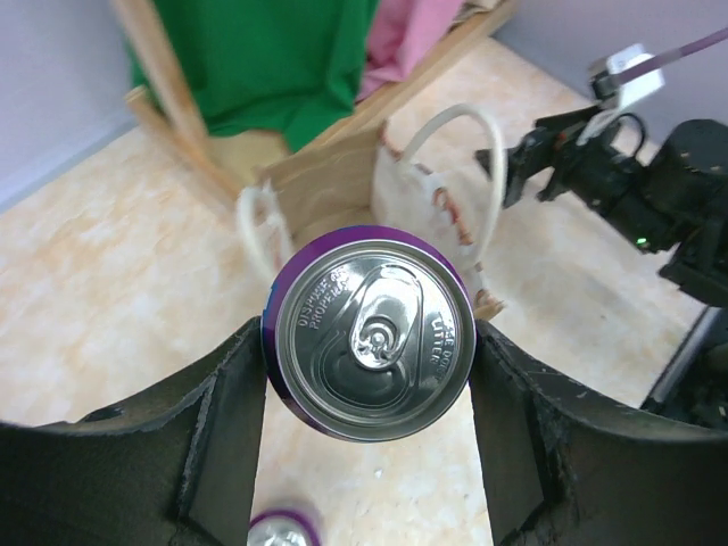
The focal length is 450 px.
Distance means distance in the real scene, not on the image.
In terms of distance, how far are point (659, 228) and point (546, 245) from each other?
7.05 inches

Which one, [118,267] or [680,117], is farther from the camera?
[680,117]

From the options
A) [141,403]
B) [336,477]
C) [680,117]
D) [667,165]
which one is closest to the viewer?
[141,403]

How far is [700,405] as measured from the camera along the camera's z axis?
46.6 cm

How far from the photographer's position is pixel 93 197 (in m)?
0.555

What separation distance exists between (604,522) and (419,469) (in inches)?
16.43

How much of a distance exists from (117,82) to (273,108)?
8.11 inches

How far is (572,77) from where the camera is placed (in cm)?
72.5

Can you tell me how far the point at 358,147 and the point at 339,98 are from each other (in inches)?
5.28

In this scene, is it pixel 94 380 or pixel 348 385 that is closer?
pixel 348 385

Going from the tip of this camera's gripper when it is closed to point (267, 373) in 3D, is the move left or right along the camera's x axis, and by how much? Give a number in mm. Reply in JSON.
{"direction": "left", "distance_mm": 30}

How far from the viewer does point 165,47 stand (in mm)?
402

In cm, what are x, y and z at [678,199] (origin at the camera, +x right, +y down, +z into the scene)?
(24.5, -5.9, 34.9)

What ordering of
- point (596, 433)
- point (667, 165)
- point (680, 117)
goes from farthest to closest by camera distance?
point (680, 117) > point (667, 165) > point (596, 433)

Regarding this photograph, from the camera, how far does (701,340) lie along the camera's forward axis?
0.508m

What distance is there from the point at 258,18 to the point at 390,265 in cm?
41.9

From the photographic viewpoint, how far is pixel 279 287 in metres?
0.124

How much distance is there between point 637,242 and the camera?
40.2cm

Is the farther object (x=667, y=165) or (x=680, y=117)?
(x=680, y=117)

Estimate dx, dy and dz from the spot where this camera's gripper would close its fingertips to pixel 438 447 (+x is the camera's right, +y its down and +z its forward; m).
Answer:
(0.070, 0.160, 0.308)

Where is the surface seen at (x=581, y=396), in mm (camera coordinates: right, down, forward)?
(40, 23, 84)

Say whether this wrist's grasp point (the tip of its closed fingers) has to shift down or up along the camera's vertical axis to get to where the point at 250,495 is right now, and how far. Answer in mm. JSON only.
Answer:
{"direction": "down", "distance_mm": 39}

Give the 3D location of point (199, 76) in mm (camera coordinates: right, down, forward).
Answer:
(-206, -238, 532)

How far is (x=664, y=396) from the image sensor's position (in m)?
0.485

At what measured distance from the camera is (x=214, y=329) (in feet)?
1.629

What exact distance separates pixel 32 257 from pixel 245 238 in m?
0.409

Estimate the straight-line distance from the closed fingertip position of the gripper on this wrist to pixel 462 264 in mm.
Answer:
248
